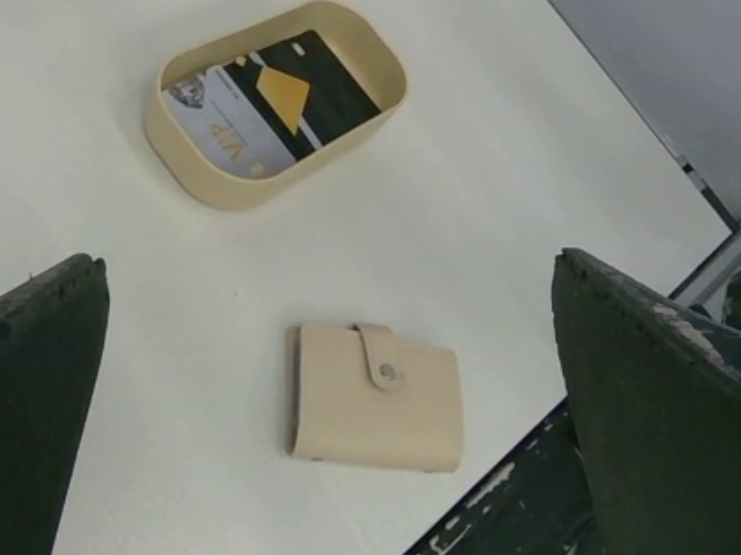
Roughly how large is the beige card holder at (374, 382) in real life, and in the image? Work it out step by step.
True size ≈ 7.9 cm
Opposite edges: (376, 326), (376, 465)
Apparent size = 465 − 326 = 139 px
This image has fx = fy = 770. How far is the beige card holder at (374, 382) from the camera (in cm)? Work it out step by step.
Depth = focal length × true size / apparent size = 770 × 7.9 / 139 = 43.8 cm
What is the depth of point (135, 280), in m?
0.428
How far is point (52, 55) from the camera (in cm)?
47.6
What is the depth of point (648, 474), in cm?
10.3
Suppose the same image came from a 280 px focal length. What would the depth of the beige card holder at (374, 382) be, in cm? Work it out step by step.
Depth = focal length × true size / apparent size = 280 × 7.9 / 139 = 15.9 cm
